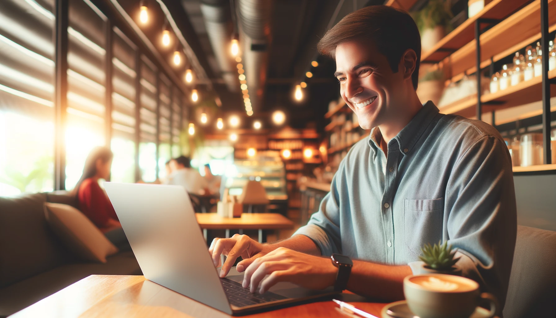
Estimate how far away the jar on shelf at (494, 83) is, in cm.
248.8
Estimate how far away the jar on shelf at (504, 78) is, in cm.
239.3
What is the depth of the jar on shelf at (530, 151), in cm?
200.4
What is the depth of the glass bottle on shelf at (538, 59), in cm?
208.8
